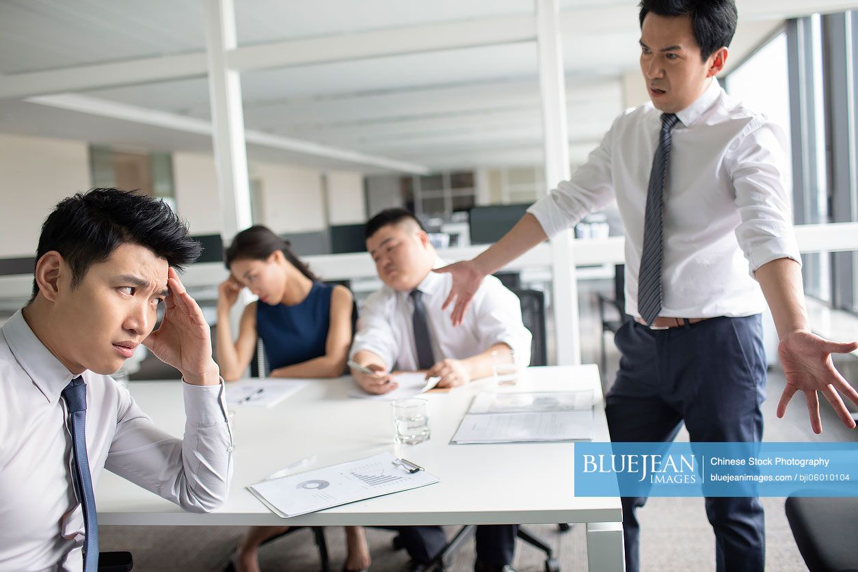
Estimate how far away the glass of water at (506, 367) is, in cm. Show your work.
Endpoints: (505, 349), (505, 385)
True size ≈ 11.1 cm
Size in pixels = 385 - 349 = 36 px
Focal length ≈ 670 px
Depth = focal length * true size / size in pixels = 670 * 11.1 / 36 = 206.6 cm
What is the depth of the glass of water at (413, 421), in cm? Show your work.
Endpoints: (411, 398), (411, 445)
True size ≈ 11.1 cm
Size in pixels = 445 - 398 = 47 px
Depth = focal length * true size / size in pixels = 670 * 11.1 / 47 = 158.2 cm
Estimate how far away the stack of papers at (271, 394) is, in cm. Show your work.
Endpoints: (225, 386), (305, 386)
True size ≈ 26.2 cm
Size in pixels = 305 - 225 = 80 px
Depth = focal length * true size / size in pixels = 670 * 26.2 / 80 = 219.4 cm
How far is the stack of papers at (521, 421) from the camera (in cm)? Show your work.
Endpoints: (461, 419), (593, 416)
True size ≈ 33.2 cm
Size in pixels = sqrt((593 - 461)^2 + (419 - 416)^2) = 132 px
Depth = focal length * true size / size in pixels = 670 * 33.2 / 132 = 168.5 cm
